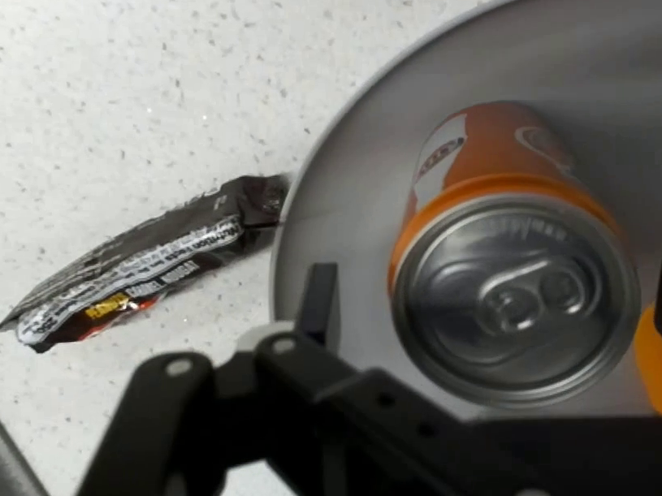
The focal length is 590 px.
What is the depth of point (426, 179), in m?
0.159
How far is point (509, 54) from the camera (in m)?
0.208
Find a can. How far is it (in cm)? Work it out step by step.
Pixel: (513, 278)
Endpoints: (398, 333), (595, 199)
Size in pixels = sqrt((595 - 398)^2 + (333 - 199)^2) = 238 px
Actual size ≈ 5.4 cm
Distance from the camera = focal length * actual size / size in pixels = 590 * 5.4 / 238 = 13.4 cm
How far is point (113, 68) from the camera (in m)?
0.229
